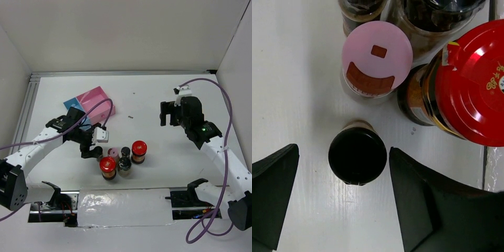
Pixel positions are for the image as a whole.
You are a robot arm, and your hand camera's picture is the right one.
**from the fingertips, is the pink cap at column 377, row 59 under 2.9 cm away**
no

